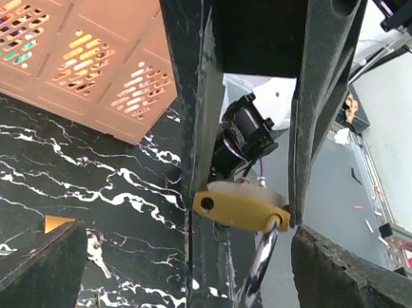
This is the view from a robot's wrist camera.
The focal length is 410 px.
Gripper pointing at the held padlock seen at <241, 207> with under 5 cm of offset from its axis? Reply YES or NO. YES
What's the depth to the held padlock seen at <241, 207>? 15.4 cm
